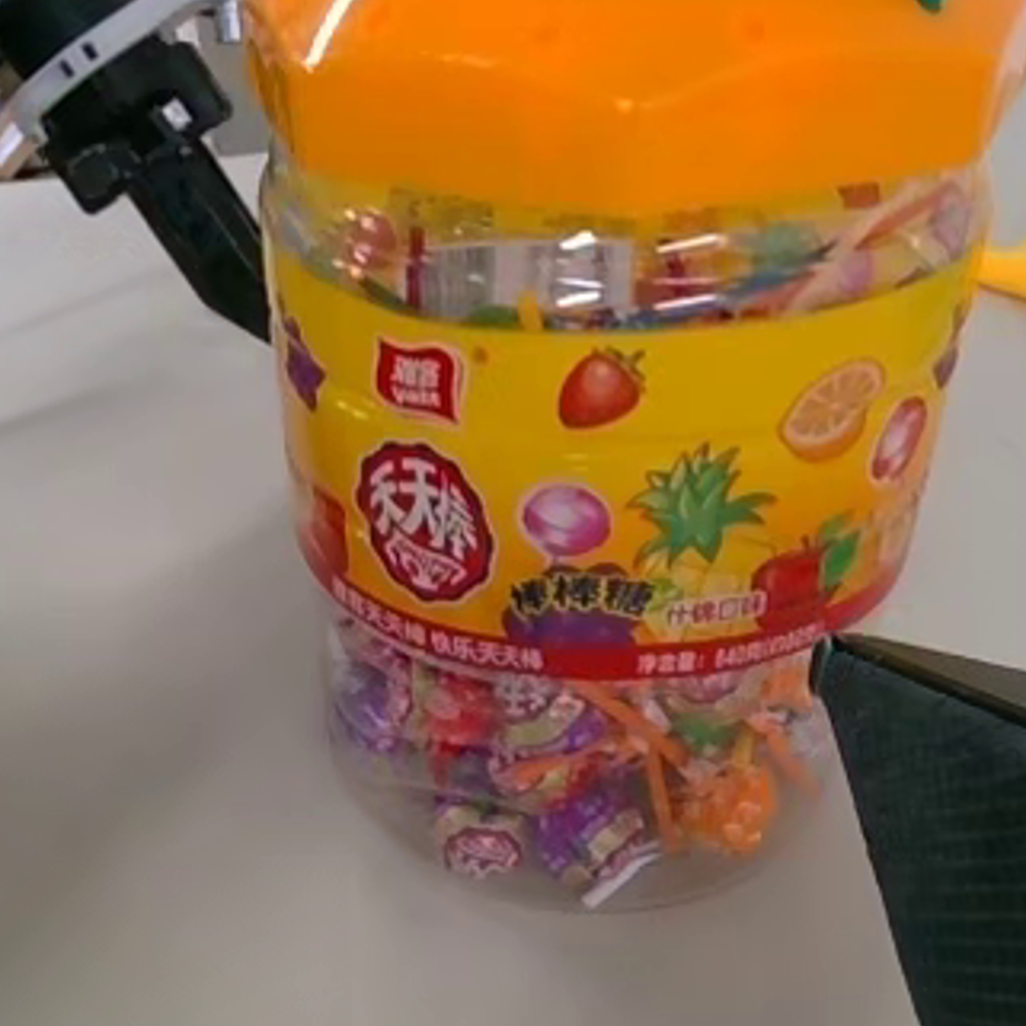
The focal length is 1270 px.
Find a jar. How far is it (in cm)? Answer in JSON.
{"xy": [624, 308], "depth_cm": 20.5}
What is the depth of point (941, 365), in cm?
23.1
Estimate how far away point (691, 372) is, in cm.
21.0
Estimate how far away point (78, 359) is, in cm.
53.9
